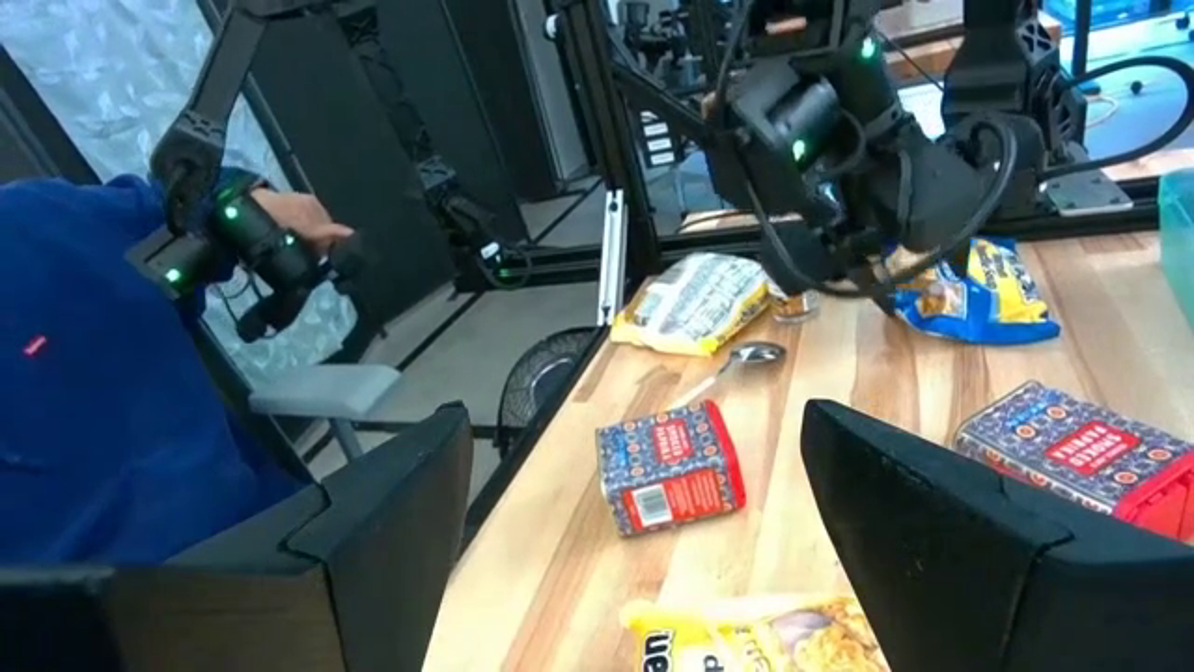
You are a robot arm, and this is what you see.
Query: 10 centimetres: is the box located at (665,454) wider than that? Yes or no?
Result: No
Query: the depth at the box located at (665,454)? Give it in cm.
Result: About 36.7 centimetres.
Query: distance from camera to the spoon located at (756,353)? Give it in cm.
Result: Its depth is about 49.3 centimetres.
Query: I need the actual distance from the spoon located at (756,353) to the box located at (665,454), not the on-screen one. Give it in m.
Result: Just about 0.164 metres.
